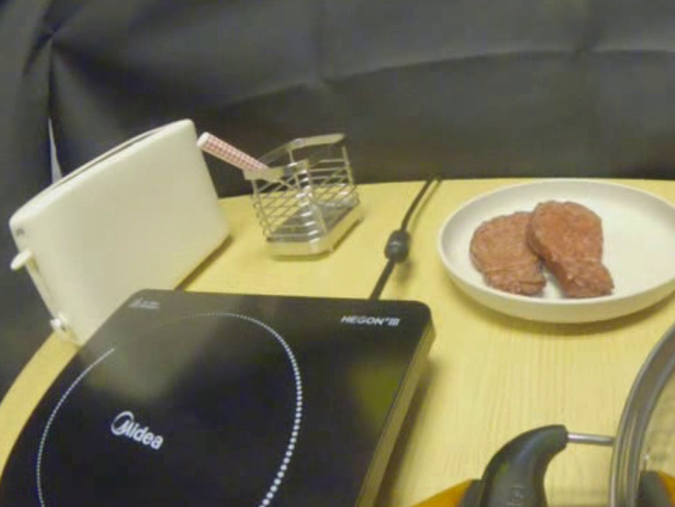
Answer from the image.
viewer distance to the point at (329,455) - 0.175 metres
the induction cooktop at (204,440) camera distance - 0.203 metres
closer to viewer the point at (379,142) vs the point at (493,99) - the point at (493,99)
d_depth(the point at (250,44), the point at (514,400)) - 0.339 metres
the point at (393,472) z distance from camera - 0.213 metres
